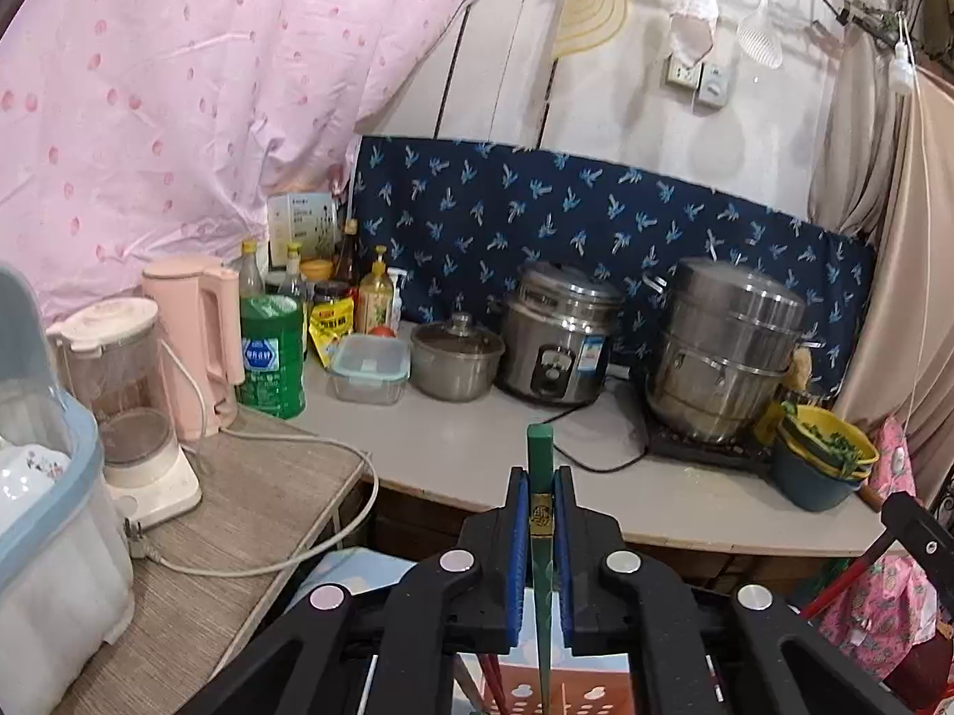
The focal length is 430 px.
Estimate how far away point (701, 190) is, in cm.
93.5
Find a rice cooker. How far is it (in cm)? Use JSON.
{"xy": [560, 340], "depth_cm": 81.1}
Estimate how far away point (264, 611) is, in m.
0.298
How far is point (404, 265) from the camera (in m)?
1.104
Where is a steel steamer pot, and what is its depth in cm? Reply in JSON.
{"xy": [725, 347], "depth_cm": 69.9}
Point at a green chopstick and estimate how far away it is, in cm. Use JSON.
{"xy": [540, 465], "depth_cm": 11.4}
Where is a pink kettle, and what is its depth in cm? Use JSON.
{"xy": [194, 347], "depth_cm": 42.1}
